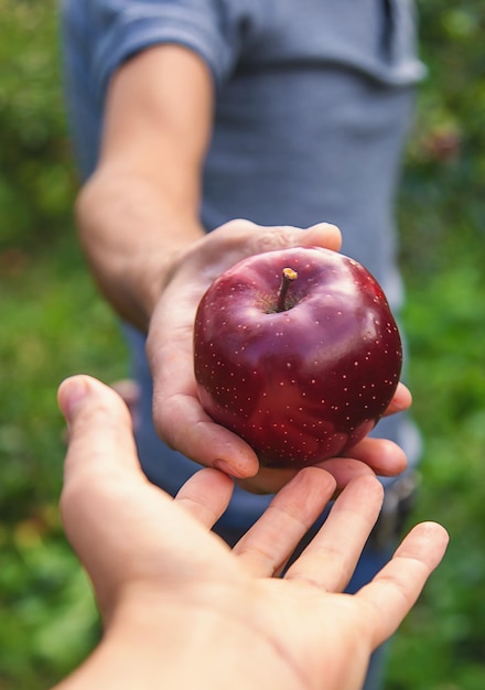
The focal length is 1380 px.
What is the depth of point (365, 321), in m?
0.52
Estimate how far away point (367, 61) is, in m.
0.69
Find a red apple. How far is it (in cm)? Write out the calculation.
Position in the image: (295, 353)
Edges: (284, 249), (309, 463)
Size in the image = √((309 - 284)² + (463 - 249)²) = 215 px
True size ≈ 8.1 cm
Depth = focal length × true size / size in the image = 1380 × 8.1 / 215 = 52.0 cm
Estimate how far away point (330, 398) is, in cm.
51.7
